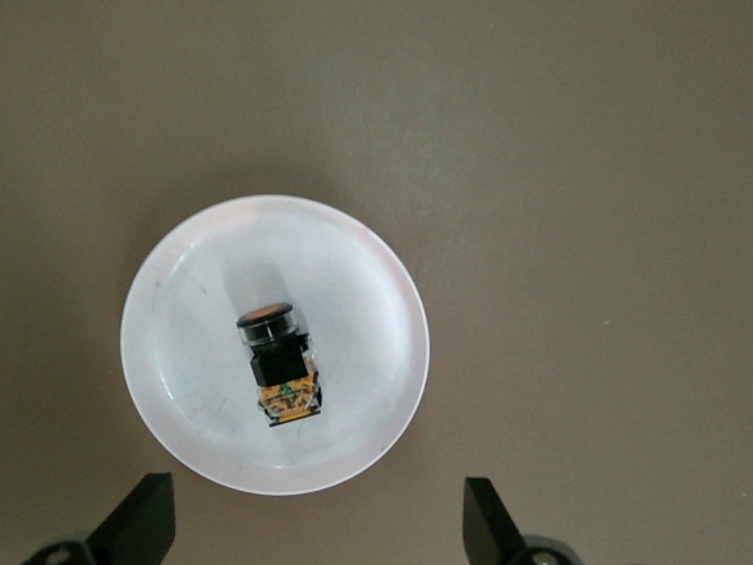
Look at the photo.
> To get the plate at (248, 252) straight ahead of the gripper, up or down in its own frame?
Up.
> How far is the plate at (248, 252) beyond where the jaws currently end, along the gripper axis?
14.7 cm.
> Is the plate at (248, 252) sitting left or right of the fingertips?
Left.
